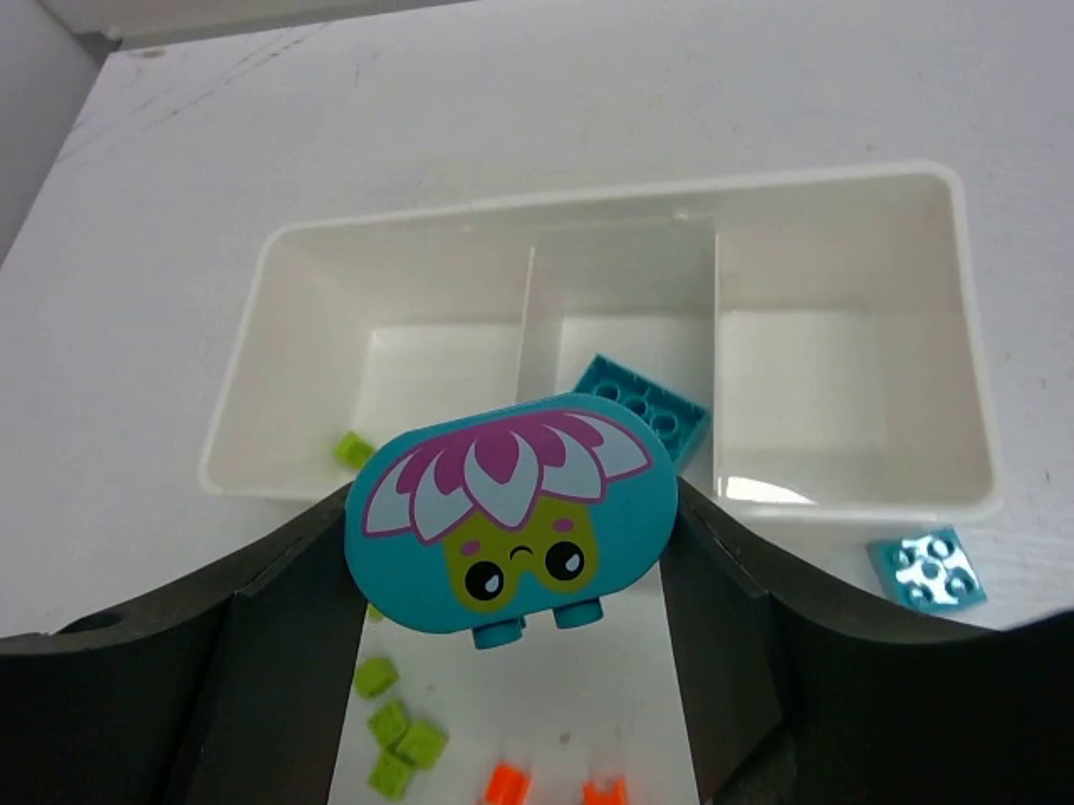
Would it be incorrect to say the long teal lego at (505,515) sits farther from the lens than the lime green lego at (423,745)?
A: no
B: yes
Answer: B: yes
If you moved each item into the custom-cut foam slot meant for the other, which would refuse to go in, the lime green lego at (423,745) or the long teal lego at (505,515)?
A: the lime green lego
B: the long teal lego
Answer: B: the long teal lego
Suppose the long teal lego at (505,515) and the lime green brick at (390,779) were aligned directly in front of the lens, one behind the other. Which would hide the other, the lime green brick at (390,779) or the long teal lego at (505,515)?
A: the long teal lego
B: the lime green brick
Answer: A: the long teal lego
